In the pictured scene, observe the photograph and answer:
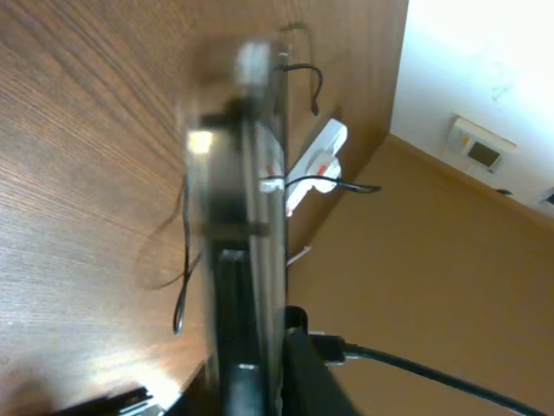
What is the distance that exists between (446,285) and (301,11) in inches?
27.09

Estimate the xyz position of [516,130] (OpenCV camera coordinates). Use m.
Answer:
(0.429, -0.138, 0.705)

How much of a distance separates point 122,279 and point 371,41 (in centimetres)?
46.7

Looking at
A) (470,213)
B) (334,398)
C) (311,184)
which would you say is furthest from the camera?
(470,213)

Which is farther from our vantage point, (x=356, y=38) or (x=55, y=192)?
(x=356, y=38)

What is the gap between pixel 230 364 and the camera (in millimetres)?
64

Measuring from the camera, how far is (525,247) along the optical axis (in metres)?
0.856

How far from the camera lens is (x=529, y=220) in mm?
875

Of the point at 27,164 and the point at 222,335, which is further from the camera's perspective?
the point at 27,164

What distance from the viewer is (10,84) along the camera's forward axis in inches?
8.09

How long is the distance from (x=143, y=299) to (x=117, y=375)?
140 millimetres

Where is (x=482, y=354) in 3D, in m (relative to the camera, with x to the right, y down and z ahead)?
(0.421, 0.299, 0.802)

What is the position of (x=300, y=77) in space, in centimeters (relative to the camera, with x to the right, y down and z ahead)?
(2.8, -15.4, 46.5)

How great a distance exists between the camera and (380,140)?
98.2cm

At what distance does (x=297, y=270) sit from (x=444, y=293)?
33.2cm

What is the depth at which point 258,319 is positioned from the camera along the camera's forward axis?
0.205 feet

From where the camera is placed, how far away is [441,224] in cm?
90.9

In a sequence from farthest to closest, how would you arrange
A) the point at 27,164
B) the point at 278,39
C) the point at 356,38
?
the point at 356,38
the point at 278,39
the point at 27,164

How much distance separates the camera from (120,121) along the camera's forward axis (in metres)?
0.281

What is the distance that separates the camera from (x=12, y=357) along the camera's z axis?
32.7 centimetres

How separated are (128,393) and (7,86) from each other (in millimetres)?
511

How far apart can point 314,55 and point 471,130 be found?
478 millimetres

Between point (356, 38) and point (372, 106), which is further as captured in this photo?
point (372, 106)
